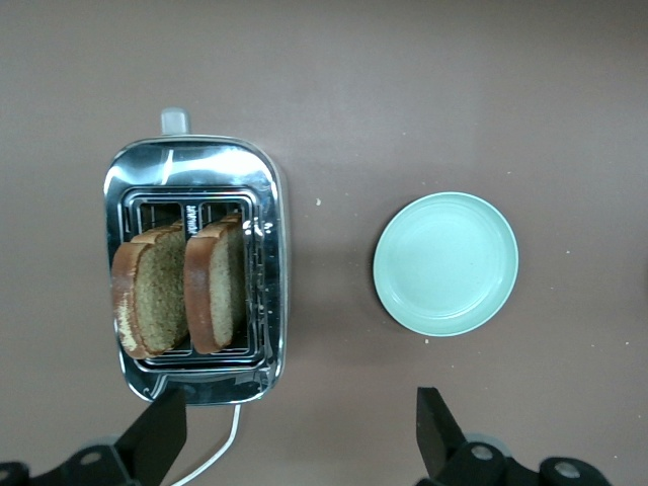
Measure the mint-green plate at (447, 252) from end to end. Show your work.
Actual span ≈ 19.8 cm
Edges: (446, 192), (446, 335)
Span in the image = 335 - 192 = 143 px
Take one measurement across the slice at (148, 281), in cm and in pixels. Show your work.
Actual span ≈ 10.4 cm
Edges: (147, 231), (150, 356)
Span in the image = √((150 - 147)² + (356 - 231)²) = 125 px
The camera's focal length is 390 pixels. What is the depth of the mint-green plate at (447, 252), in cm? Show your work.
Distance from the camera = focal length · actual span / span in the image = 390 · 19.8 / 143 = 54.0 cm
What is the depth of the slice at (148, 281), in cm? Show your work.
Distance from the camera = focal length · actual span / span in the image = 390 · 10.4 / 125 = 32.4 cm
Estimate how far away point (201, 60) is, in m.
0.486
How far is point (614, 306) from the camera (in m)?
0.582
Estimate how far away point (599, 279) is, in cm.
57.3
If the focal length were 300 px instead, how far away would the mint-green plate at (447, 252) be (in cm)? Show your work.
Distance from the camera = focal length · actual span / span in the image = 300 · 19.8 / 143 = 41.5 cm
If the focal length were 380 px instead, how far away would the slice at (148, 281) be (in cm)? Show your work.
Distance from the camera = focal length · actual span / span in the image = 380 · 10.4 / 125 = 31.6 cm
